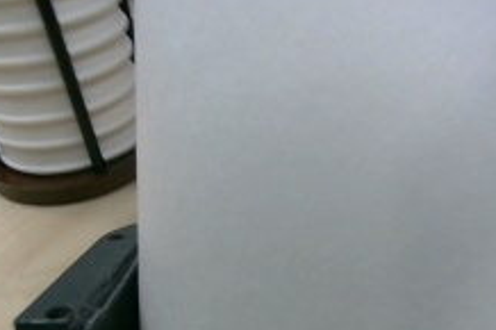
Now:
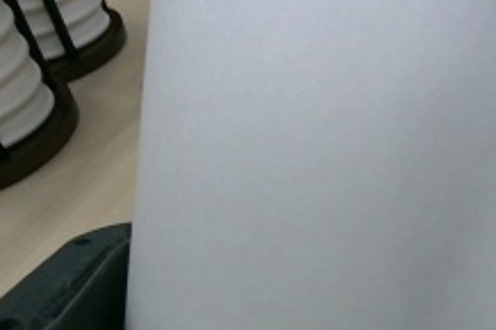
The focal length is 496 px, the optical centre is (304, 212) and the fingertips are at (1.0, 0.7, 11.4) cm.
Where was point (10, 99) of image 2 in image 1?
[119, 116]
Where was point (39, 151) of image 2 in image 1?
[131, 167]
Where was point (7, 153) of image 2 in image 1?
[106, 166]
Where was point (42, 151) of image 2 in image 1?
[133, 168]
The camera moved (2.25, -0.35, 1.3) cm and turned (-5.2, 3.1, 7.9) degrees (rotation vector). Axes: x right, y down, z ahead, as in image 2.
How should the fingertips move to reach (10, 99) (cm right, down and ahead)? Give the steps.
In image 1: (119, 116)
Lens distortion: small
Without the rotation = (119, 116) rotated by (5.2, -3.1, -7.9) degrees = (69, 95)
Shift in x = 69 - 10 = 59 px
Pixels from centre = 69 - 304 = -235 px
Depth = (focal length * move right - pixels from centre * move ahead) / shift = (496 * 2.25 - (-235) * 1.3) / 59 = (1116 - (-305.5)) / 59 = 1421.5 / 59 = 24.1 cm
Right of the camera ≈ -14.4 cm
Down from the camera ≈ -5.6 cm
From the fingertips = (right, down, depth) - fingertips = (-14.4, -5.6, 24.1) - (1.0, 0.7, 11.4) = (-15.4, -6.3, 12.7) cm
If I closed now, would that point be between the fingertips? no
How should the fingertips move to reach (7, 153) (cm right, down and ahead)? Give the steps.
In image 1: (106, 166)
Lens distortion: small
Without the rotation = (106, 166) rotated by (5.2, -3.1, -7.9) degrees = (64, 149)
Shift in x = 64 - 7 = 57 px
Pixels from centre = 64 - 304 = -240 px
Depth = (focal length * move right - pixels from centre * move ahead) / shift = (496 * 2.25 - (-240) * 1.3) / 57 = (1116 - (-312)) / 57 = 1428 / 57 = 25.1 cm
Right of the camera ≈ -15.2 cm
Down from the camera ≈ -3.0 cm
From the fingertips = (right, down, depth) - fingertips = (-15.2, -3.0, 25.1) - (1.0, 0.7, 11.4) = (-16.2, -3.7, 13.7) cm
If I closed now, would that point be between the fingertips? no
